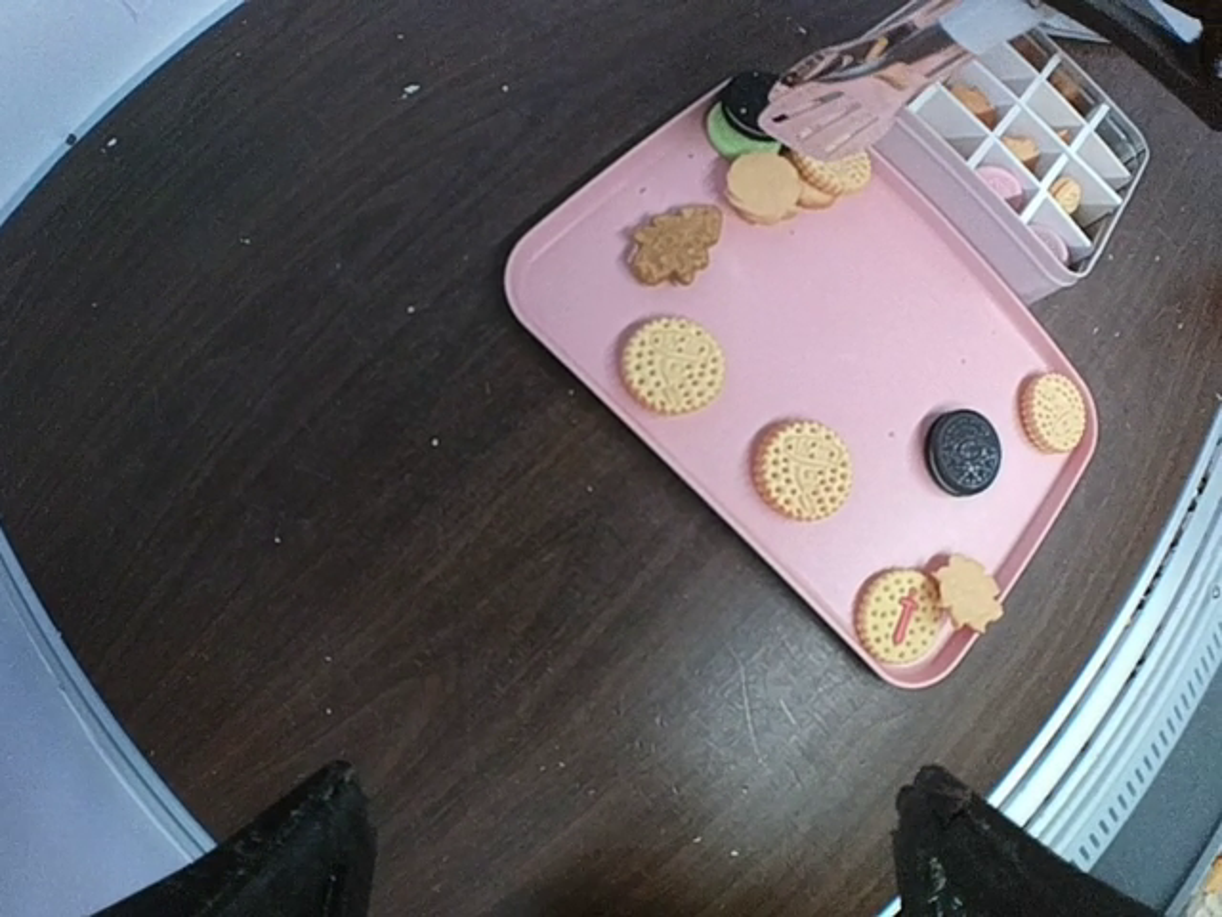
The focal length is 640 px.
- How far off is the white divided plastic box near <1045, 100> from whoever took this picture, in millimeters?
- roughly 308 mm
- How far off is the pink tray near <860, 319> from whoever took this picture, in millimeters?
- roughly 319 mm
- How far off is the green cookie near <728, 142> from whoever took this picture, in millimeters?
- roughly 314 mm
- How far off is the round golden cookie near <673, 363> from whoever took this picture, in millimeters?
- roughly 295 mm
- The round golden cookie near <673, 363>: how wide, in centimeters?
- roughly 4.9 cm
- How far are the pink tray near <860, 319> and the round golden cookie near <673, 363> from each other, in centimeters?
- roughly 10.9 cm
